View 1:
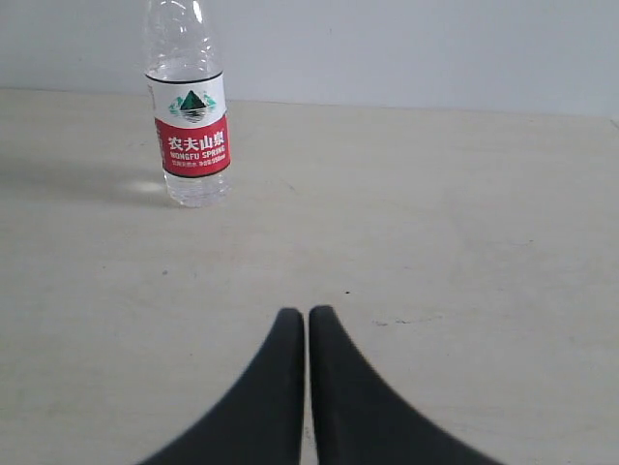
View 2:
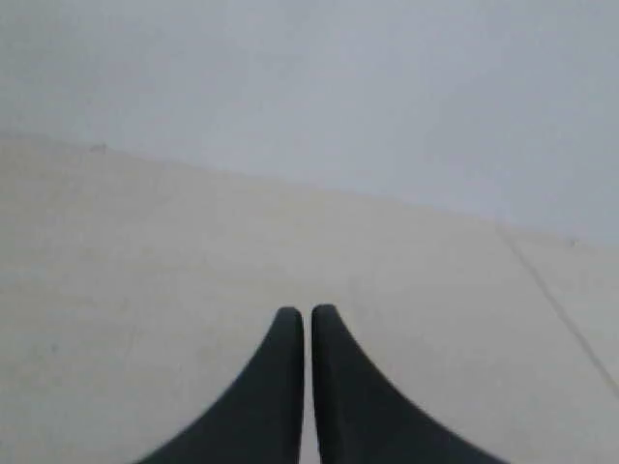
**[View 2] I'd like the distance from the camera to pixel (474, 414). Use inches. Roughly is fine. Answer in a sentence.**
The camera is 16 in from pixel (474, 414).

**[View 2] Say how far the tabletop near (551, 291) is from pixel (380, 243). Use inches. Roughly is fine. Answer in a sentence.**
It's about 9 in.

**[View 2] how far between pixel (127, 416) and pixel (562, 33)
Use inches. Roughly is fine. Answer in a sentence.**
I get 25 in.

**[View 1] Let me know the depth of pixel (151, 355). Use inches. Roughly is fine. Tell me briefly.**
Close to 12 in.

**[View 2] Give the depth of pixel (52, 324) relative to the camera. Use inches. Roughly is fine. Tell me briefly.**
Depth: 15 in.

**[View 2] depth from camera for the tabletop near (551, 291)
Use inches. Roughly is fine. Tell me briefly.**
Roughly 24 in.

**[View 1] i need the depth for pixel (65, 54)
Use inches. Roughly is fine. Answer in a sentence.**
The camera is 26 in from pixel (65, 54).

